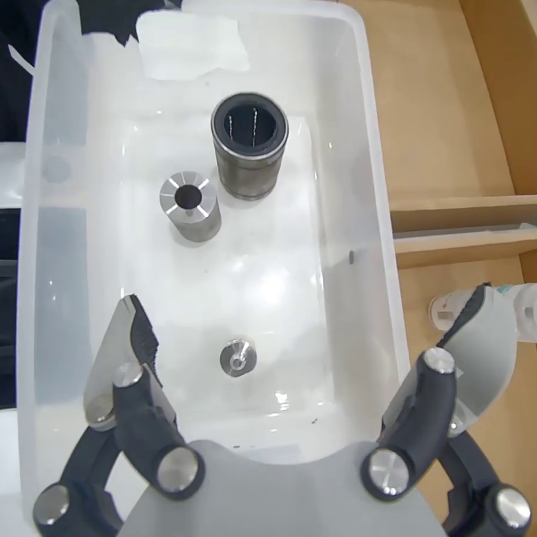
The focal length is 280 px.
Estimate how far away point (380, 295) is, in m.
0.17
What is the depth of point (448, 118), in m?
0.29
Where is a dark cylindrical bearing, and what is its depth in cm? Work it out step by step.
Location: (249, 125)
Edges: (249, 93), (249, 199)
Apparent size = 199 − 93 = 106 px
Physical size ≈ 7.8 cm
Depth = focal length × physical size / apparent size = 280 × 7.8 / 106 = 20.6 cm
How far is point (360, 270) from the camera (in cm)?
19.0
